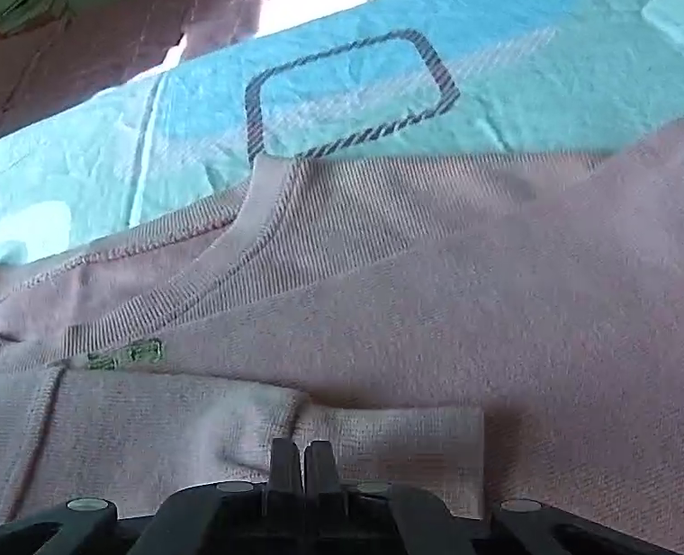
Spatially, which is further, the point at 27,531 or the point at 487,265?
the point at 487,265

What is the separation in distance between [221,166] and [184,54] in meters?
0.85

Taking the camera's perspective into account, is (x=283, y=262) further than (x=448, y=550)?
Yes

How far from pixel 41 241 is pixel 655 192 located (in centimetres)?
29.1

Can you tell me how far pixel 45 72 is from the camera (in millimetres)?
1493

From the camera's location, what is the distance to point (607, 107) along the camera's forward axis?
0.27m

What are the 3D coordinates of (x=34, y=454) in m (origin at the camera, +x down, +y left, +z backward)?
(0.058, 0.101, -0.200)

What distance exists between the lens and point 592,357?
186mm

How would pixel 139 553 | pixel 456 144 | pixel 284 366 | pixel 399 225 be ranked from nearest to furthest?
pixel 139 553 < pixel 284 366 < pixel 399 225 < pixel 456 144

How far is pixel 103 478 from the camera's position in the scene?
19.1 centimetres

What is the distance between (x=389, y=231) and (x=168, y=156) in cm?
15.5

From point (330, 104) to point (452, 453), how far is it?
216 mm

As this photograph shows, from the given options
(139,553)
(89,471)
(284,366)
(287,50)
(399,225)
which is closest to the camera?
(139,553)

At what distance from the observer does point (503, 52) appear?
32.8 centimetres

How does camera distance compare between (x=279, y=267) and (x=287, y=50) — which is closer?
(x=279, y=267)

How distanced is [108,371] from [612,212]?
185mm

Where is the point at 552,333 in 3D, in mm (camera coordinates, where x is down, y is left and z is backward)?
(17, -64, -197)

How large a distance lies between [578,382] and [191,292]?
0.15m

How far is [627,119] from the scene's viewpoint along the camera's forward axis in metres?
0.26

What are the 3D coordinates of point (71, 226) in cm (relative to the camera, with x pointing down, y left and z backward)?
(-2.7, 14.0, -32.9)

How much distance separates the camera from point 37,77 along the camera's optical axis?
4.867 feet

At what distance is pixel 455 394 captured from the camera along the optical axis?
192 mm

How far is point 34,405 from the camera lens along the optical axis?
0.21m
